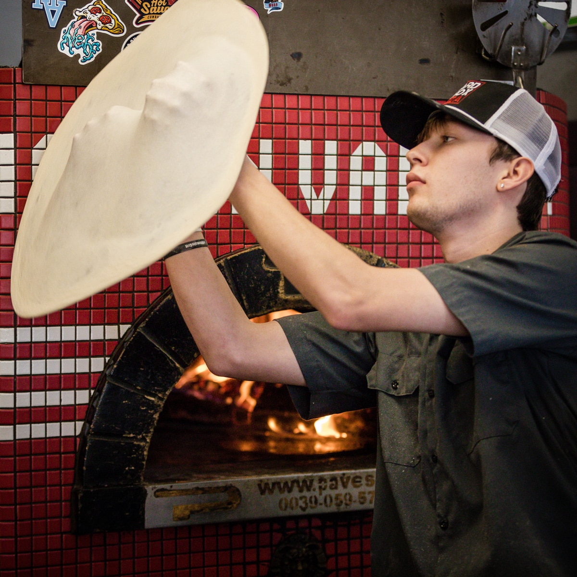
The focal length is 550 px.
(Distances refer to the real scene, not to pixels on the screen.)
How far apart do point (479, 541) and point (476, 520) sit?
0.15 ft

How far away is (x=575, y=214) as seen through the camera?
129 inches

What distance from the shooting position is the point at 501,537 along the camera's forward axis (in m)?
1.15

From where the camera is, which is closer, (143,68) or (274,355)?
(143,68)

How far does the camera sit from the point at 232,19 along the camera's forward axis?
1.06 meters

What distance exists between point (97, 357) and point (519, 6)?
2299mm

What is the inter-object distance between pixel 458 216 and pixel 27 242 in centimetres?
105

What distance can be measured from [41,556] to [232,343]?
4.70 ft

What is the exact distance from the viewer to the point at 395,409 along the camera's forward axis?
4.97ft

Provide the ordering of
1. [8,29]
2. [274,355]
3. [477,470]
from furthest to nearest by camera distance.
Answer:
[8,29] > [274,355] > [477,470]

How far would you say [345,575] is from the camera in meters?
2.46

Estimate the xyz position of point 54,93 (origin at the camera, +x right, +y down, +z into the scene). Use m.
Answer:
(-0.91, -0.76, 2.12)

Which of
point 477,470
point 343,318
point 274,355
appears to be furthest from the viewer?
point 274,355

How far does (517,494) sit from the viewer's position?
117 centimetres

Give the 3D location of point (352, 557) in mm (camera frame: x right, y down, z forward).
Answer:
(289, 1209, 2455)

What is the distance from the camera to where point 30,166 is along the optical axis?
6.98 feet

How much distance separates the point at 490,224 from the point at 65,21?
1773 millimetres

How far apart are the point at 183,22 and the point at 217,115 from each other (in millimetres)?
351

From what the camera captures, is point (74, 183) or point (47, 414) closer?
point (74, 183)

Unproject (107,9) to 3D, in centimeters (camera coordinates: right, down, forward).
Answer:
(-71, -110, 214)

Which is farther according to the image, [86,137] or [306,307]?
[306,307]

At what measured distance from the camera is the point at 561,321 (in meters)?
1.14

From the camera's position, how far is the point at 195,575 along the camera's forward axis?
2.31m
